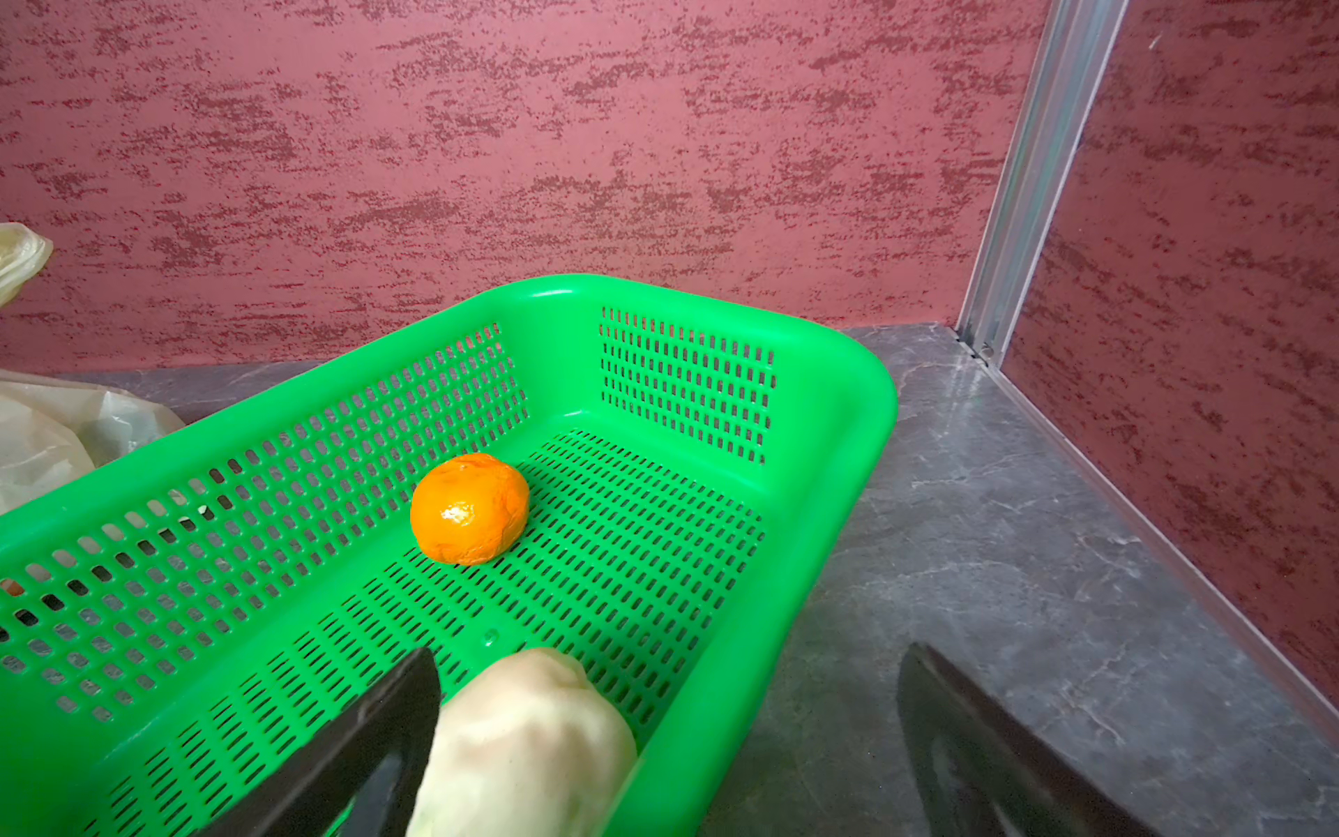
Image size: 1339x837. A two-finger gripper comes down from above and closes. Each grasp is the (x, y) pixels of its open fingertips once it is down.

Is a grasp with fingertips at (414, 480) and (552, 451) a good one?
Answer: No

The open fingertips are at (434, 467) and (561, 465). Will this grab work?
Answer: No

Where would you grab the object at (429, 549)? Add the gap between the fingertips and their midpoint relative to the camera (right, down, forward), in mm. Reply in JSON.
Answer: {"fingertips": [[401, 559], [547, 490]], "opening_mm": 81, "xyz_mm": [-102, 60, 262]}

